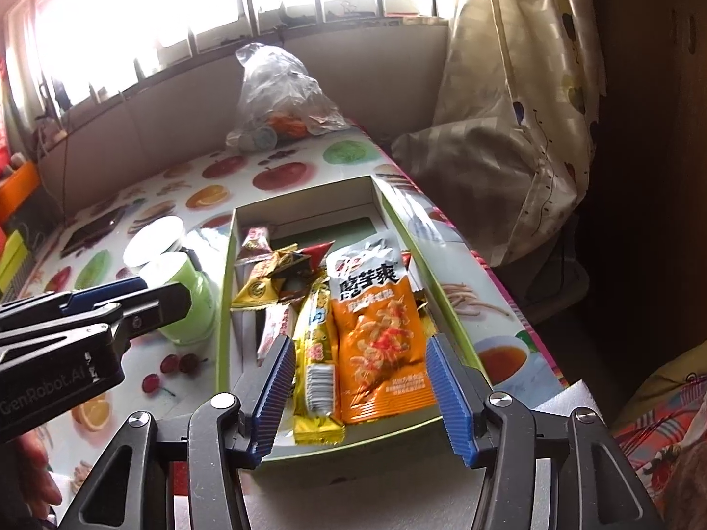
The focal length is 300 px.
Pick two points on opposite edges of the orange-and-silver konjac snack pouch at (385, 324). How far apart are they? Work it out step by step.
Real span ≈ 5.1 cm
Edges: (338, 332), (420, 319)
Span in pixels = √((420 − 338)² + (332 − 319)²) = 83 px
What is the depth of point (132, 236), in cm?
36.5
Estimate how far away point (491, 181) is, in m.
0.526
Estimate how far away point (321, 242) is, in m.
0.286
